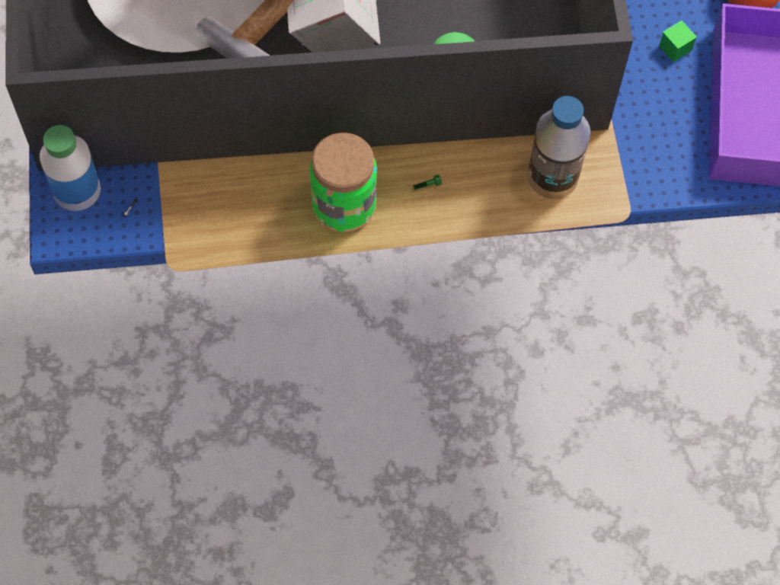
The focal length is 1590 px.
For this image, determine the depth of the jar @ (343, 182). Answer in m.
1.55
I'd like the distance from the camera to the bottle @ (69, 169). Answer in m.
1.57
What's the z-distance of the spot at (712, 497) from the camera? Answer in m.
2.47
